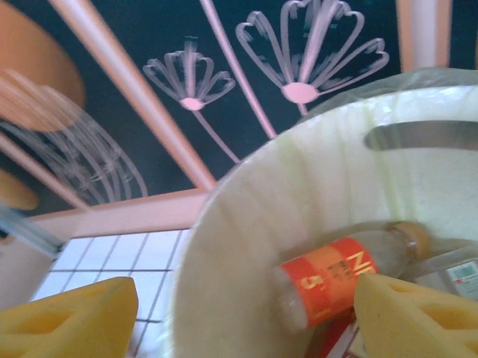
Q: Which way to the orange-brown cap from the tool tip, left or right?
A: right
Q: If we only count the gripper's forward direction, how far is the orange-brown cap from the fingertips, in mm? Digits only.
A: 167
